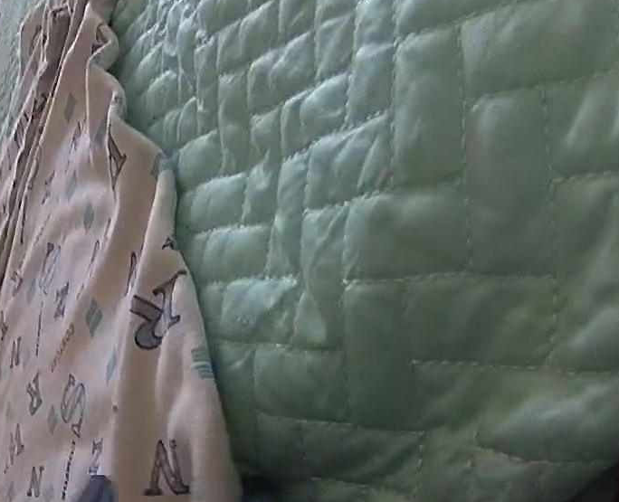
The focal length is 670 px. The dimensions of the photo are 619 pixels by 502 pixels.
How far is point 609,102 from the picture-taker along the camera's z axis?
9.7cm

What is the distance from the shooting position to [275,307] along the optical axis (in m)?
0.156

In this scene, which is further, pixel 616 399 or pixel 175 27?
pixel 175 27

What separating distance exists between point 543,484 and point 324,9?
0.116 m

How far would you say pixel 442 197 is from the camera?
0.120 metres

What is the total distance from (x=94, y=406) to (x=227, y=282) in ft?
0.346

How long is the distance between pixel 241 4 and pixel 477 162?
0.107 m

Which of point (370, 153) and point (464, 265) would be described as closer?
point (464, 265)

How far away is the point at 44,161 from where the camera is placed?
35.2cm

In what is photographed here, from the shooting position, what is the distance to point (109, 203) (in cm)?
26.5

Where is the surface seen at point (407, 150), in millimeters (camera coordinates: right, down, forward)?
(19, -19, 128)

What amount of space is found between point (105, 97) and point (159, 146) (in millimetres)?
58

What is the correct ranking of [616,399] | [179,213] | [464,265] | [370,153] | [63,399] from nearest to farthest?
[616,399] < [464,265] < [370,153] < [179,213] < [63,399]

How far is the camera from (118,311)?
235 mm

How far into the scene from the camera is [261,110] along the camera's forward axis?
0.581ft

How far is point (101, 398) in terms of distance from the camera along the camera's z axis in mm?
239

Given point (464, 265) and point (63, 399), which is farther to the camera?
point (63, 399)

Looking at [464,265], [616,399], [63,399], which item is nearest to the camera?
[616,399]

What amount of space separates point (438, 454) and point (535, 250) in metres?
0.040

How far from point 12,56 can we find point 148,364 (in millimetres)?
548

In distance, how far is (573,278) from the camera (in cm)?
10.0

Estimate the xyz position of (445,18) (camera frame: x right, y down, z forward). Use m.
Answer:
(0.027, -0.045, 0.124)

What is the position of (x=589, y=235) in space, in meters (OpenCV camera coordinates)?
(0.043, -0.003, 0.098)
